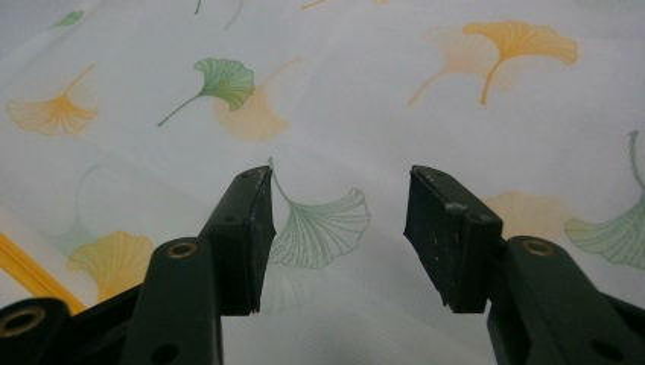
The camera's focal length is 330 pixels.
point (393, 297) / point (198, 218) distance (cm):
10
measured distance point (286, 277) to point (332, 269) (cm):
2
point (108, 327) → point (29, 295) length (cm):
13
depth of point (198, 218) (cm):
16
point (332, 269) range from camera (cm):
14
viewer distance to point (540, 161) (cm):
14
point (286, 277) depth from viewpoint (cm):
14
